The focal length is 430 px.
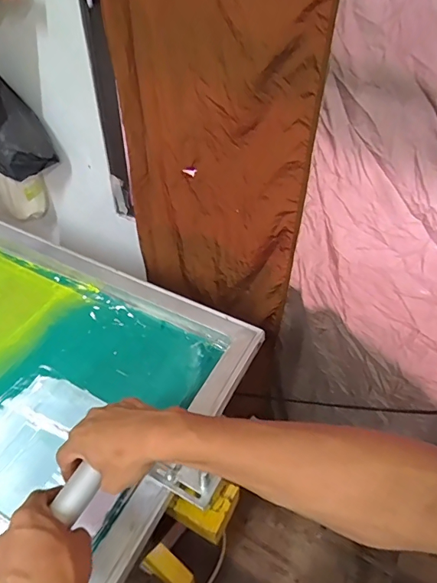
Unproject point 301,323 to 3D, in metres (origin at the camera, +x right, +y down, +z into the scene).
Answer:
(0.176, 0.067, 0.905)

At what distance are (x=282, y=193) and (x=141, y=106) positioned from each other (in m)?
0.304

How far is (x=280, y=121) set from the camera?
652 mm

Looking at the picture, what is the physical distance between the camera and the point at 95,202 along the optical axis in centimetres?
103.0

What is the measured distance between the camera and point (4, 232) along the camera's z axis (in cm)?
81.9

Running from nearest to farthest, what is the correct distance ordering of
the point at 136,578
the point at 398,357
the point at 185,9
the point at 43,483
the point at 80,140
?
the point at 43,483
the point at 185,9
the point at 398,357
the point at 80,140
the point at 136,578

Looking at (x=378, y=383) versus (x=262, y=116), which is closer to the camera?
(x=262, y=116)

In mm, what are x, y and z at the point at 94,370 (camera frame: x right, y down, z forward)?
(-179, 113, 624)

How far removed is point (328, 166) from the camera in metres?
0.622

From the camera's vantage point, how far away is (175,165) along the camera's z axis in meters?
0.822

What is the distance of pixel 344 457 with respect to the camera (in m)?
0.330

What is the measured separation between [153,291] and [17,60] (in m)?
0.584

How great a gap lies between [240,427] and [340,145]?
1.380 ft

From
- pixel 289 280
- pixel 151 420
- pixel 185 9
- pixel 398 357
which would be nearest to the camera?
pixel 151 420

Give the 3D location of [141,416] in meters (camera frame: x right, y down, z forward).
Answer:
(-0.071, 0.115, 0.403)

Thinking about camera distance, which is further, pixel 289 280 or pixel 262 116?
pixel 289 280

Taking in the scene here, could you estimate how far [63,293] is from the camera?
73.2cm

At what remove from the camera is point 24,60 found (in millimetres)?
846

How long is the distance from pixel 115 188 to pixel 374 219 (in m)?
0.599

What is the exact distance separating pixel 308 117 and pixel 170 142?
288 millimetres

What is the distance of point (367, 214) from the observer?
0.634 metres

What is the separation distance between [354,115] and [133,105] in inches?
16.13

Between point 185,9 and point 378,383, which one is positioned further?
point 378,383
